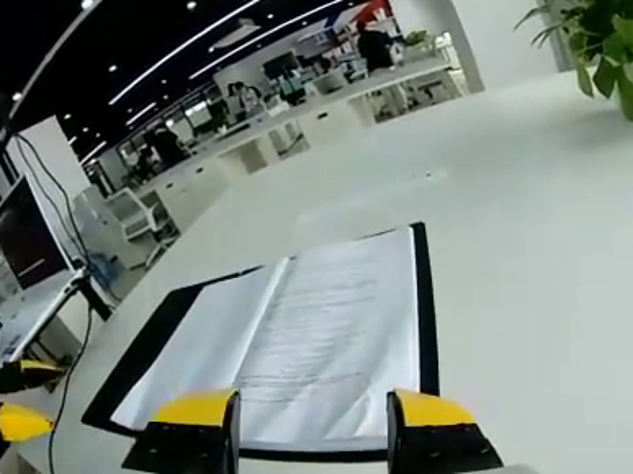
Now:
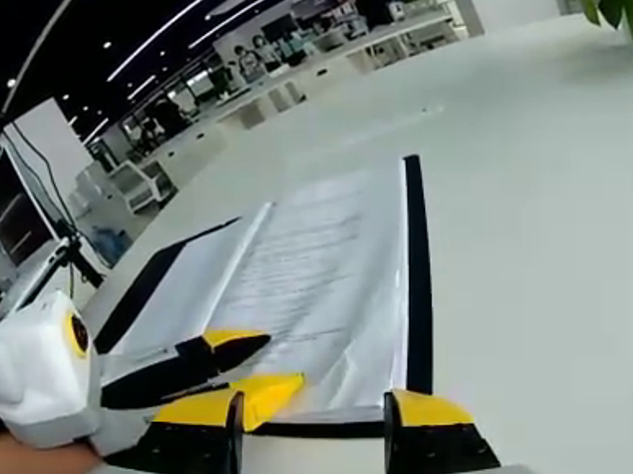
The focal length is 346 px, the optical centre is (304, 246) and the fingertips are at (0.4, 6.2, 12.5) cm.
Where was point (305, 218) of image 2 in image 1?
[323, 276]
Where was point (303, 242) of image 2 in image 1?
[323, 298]
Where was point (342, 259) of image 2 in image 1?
[360, 316]
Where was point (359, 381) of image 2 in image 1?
[378, 416]
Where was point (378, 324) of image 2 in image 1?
[394, 373]
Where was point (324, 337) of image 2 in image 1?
[347, 380]
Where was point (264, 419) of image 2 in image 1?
[296, 448]
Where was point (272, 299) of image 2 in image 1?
[298, 347]
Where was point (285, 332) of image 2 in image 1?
[312, 376]
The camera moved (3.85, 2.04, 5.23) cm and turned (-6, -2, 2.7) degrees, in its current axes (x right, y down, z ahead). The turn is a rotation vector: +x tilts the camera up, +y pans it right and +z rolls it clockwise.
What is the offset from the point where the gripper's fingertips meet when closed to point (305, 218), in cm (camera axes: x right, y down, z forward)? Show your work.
Match in image 1: (323, 276)
Lens distortion: small
Corrected for the turn = (323, 276) rotated by (6, 2, -2.7) degrees = (336, 239)
Parallax in x = 336 - 305 = 31 px
Pixels from centre = 336 - 304 = 32 px
Depth = (focal length * move right - pixels from centre * move ahead) / parallax = (346 * 3.85 - 32 * 5.23) / 31 = (1332.1 - 167.36) / 31 = 1164.74 / 31 = 37.6 cm
Right of the camera = (x - centre x) * depth / focal length = (305 - 304) * 37.6 / 346 = 0.1 cm
Down from the camera = (y - centre y) * depth / focal length = (218 - 246) * 37.6 / 346 = -3.0 cm
Offset = (right, down, depth) - fingertips = (0.1, -3.0, 37.6) - (0.4, 6.2, 12.5) = (-0.3, -9.2, 25.1) cm
Would the fingertips close on that exact spot? no
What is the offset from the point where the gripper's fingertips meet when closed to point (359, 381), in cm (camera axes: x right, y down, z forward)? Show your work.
Match in image 1: (378, 416)
Lens distortion: too large to triangulate
Depth by eye: about 18.1 cm
Right of the camera: about 3.0 cm
Down from the camera: about 7.6 cm
Offset = (right, down, depth) - fingertips = (3.0, 7.6, 18.1) - (0.4, 6.2, 12.5) = (2.6, 1.4, 5.6) cm
Would the fingertips close on that exact spot? no
